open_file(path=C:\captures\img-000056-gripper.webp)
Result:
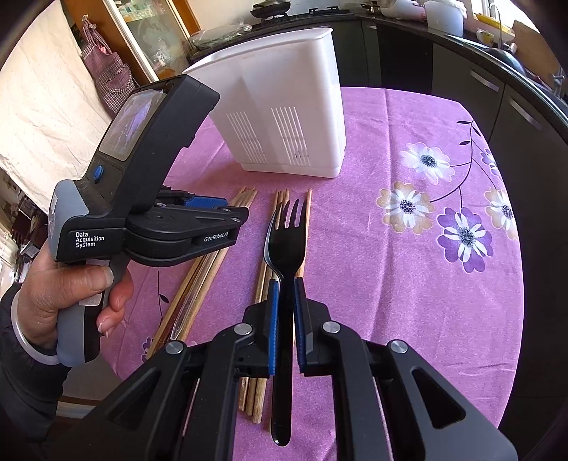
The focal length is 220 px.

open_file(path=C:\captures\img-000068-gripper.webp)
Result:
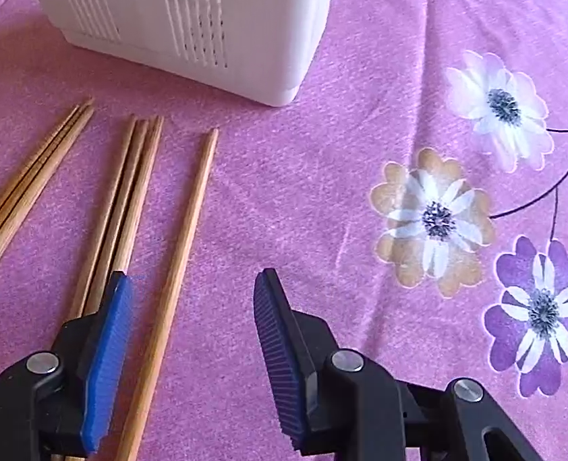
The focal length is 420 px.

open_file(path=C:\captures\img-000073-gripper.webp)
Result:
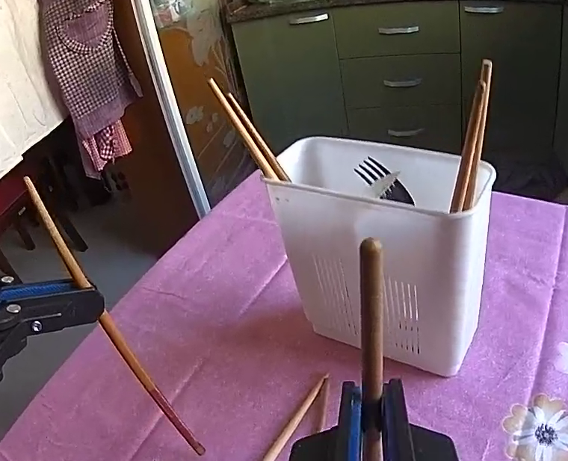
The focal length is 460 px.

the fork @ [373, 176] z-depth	31.6 centimetres
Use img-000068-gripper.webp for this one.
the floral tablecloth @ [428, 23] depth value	21.2 centimetres
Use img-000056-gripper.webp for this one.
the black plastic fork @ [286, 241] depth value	12.6 centimetres
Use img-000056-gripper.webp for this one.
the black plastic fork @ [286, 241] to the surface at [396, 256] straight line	11.2 centimetres
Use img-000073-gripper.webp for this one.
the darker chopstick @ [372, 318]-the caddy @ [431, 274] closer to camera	the darker chopstick
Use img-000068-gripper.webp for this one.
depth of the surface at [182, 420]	14.3 centimetres
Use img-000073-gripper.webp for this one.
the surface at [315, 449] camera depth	9.5 centimetres
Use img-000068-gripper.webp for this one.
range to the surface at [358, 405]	7.4 centimetres
